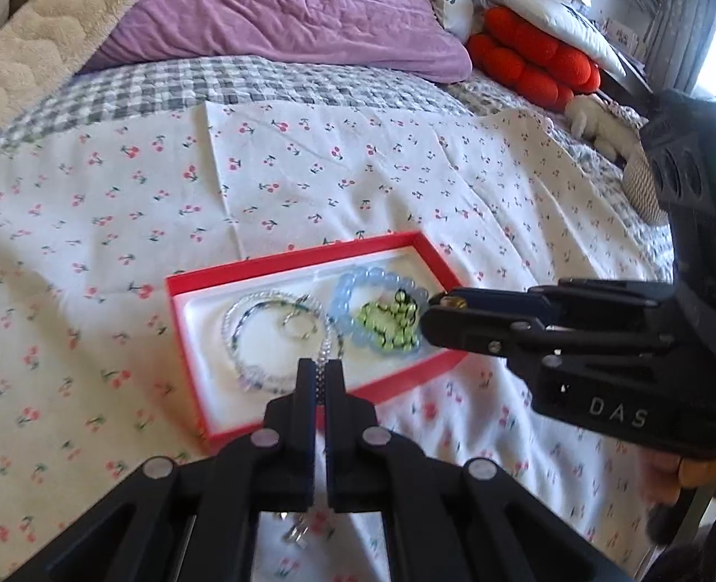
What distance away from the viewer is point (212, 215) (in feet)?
0.86

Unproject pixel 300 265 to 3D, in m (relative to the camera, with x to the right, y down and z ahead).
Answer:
(-0.036, -0.016, 0.210)

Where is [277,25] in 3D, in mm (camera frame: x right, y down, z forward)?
(-120, -441, 433)

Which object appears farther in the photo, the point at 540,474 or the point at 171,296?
the point at 540,474

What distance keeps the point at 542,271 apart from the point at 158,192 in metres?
0.40

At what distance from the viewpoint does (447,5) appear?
0.57 meters

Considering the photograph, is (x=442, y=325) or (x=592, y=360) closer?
(x=592, y=360)

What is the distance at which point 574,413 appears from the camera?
3.16 inches

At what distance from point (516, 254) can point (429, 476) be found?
0.34 m

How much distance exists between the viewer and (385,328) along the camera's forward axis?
0.20 m

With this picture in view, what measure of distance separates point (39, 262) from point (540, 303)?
312mm

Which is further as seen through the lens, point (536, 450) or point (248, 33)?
point (248, 33)

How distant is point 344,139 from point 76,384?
34.3cm

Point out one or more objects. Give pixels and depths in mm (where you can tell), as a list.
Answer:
- red knotted cushion (533,59): 657 mm
- purple quilt (299,0): 428 mm
- white plush toy (602,122)
- white pillow (545,10)

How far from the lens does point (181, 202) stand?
0.26 m

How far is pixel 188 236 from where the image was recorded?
0.773 feet

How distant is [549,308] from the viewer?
14.3cm

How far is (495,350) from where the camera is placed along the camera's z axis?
12.5 centimetres
